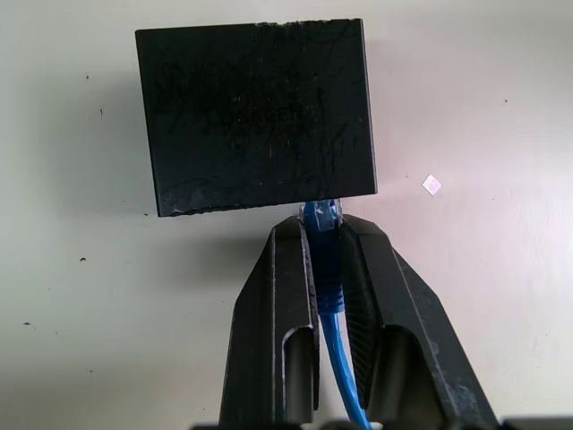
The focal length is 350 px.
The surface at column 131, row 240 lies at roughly 10.1 cm from the camera.
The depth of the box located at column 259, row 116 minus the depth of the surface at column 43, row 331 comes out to -2.3 cm.
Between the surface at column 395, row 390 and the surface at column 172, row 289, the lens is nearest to the surface at column 395, row 390.
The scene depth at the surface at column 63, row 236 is 10.0 cm.
